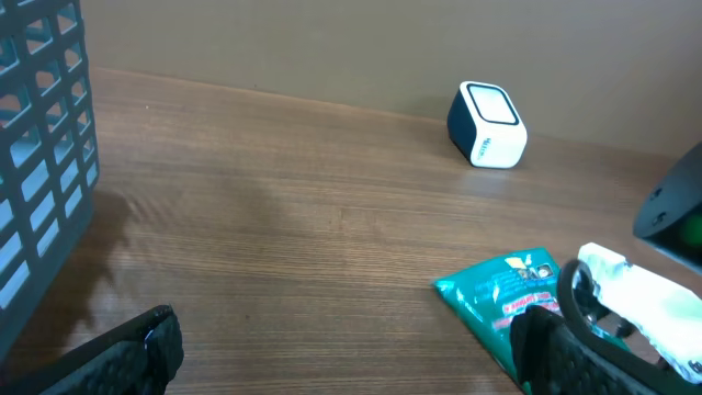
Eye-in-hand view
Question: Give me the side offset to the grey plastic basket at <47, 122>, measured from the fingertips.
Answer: Left by 19.5 cm

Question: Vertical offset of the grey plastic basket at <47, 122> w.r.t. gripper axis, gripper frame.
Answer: Up by 1.7 cm

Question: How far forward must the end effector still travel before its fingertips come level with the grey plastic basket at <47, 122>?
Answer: 15.3 cm

